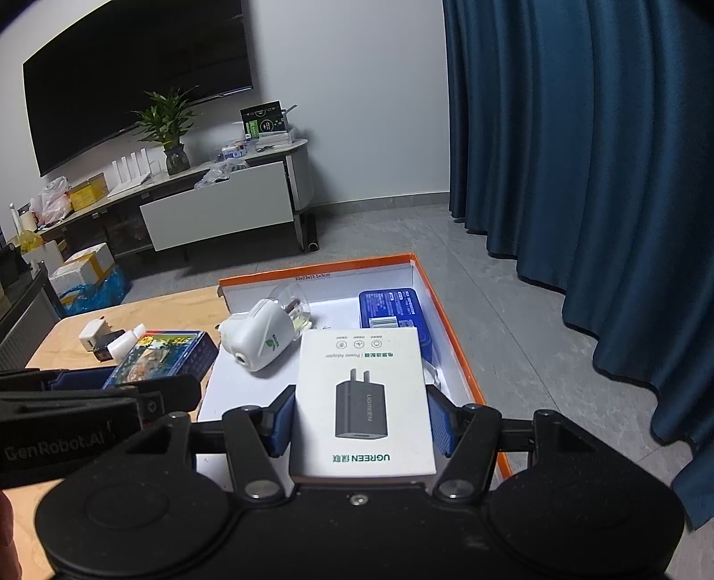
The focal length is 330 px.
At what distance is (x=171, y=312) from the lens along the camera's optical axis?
397mm

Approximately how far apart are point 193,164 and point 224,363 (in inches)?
52.34

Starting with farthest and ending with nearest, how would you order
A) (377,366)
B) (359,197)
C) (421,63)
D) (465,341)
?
(359,197) > (421,63) > (465,341) > (377,366)

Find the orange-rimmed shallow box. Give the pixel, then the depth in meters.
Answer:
(451,339), 0.249 meters

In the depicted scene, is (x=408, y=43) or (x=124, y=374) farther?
(x=408, y=43)

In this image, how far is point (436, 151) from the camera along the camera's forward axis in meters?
1.458

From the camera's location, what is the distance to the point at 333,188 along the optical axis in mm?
1559

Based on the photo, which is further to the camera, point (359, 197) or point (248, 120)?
point (359, 197)

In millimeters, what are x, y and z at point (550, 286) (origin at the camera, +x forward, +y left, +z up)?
(1001, -645, 96)

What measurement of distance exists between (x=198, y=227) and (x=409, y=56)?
116.9 cm

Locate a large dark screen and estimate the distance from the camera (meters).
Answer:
[134,76], 0.947 meters

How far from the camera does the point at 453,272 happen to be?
3.678 feet

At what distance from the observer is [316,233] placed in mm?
1431

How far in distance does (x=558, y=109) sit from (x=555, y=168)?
0.178m

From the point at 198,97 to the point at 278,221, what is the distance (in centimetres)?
74.3

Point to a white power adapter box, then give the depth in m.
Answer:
(364,393), 0.123 m

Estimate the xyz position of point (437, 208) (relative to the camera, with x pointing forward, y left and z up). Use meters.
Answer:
(1.607, -0.393, 0.542)

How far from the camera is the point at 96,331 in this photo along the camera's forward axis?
1.116 ft

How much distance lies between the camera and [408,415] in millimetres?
117

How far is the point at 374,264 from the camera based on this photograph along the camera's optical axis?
35.4 cm

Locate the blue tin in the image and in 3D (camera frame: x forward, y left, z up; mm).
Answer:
[391, 308], at (301, -27, 6)
